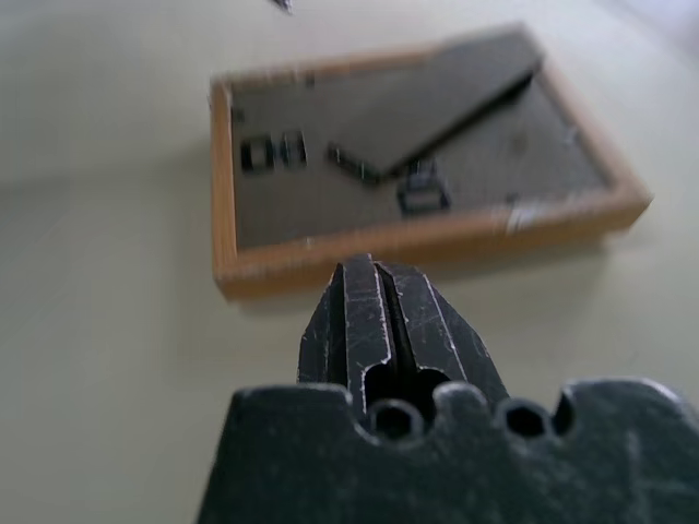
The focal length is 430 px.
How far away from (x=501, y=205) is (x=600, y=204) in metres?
0.036

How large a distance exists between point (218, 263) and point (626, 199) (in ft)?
0.491

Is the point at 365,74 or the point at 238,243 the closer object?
the point at 238,243

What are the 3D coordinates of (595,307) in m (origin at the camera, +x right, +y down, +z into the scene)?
(0.090, 0.017, 0.154)

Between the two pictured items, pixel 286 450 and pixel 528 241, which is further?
pixel 528 241

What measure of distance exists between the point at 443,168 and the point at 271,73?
0.101 meters

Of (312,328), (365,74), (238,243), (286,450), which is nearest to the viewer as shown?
(286,450)

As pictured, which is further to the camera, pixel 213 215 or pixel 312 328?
pixel 213 215

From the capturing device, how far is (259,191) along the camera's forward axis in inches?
6.69

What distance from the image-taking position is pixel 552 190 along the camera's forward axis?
161 mm

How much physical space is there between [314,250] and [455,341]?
8.9 centimetres

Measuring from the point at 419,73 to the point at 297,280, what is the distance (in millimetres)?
118

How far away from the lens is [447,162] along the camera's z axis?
0.172 meters

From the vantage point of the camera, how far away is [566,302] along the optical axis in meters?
0.156

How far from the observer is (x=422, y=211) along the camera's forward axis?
0.160 meters

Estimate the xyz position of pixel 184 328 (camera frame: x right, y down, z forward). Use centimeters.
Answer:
(-5.8, 2.5, 15.7)

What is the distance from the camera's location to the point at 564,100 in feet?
0.613

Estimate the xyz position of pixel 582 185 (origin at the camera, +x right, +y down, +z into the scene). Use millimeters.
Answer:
(90, -29, 162)

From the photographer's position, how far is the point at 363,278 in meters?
0.079

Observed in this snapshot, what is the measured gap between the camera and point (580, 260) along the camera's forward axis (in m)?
0.166

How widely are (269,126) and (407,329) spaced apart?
0.479 feet

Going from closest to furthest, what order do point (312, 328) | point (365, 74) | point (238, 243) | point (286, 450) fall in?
point (286, 450)
point (312, 328)
point (238, 243)
point (365, 74)

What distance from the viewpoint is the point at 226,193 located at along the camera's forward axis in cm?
16.9
